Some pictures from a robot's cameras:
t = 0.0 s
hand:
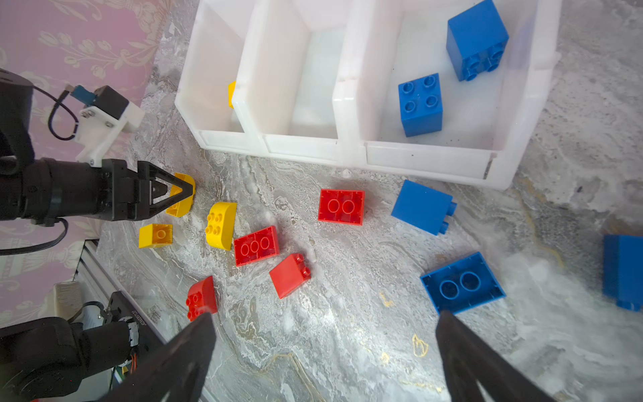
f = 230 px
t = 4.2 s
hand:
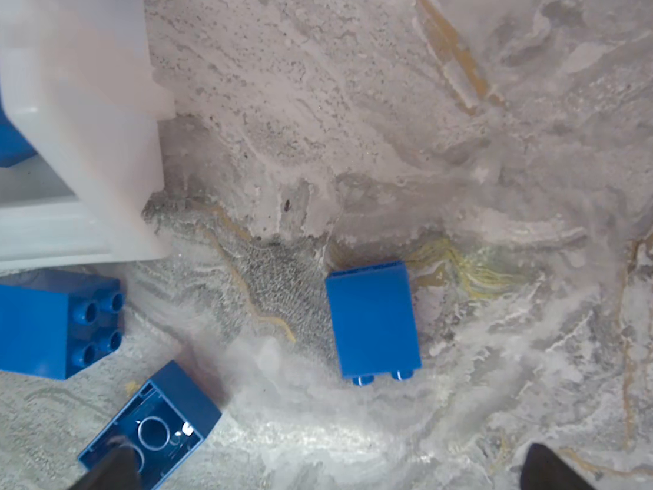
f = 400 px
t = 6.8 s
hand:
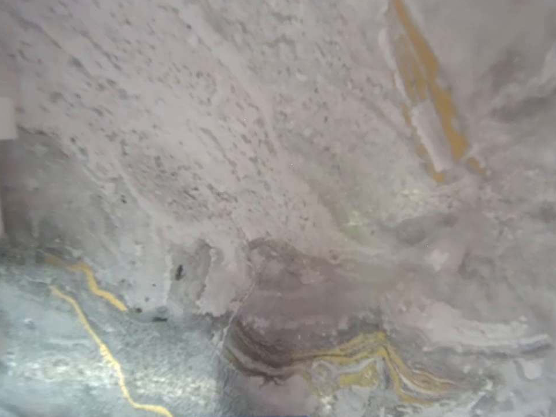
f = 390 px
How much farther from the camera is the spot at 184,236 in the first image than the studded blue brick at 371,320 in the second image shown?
21.9 cm.
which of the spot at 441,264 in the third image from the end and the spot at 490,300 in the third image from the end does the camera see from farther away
The spot at 441,264 in the third image from the end.
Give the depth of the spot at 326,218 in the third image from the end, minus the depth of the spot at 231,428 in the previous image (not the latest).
5.2 cm.
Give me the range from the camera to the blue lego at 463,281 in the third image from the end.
17.3 cm.
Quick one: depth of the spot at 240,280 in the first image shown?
30.2 cm.
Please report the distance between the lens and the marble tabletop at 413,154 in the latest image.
11.7 cm.
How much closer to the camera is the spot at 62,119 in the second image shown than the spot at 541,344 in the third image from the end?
6.5 cm.
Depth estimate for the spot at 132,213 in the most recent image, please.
11.5 cm.
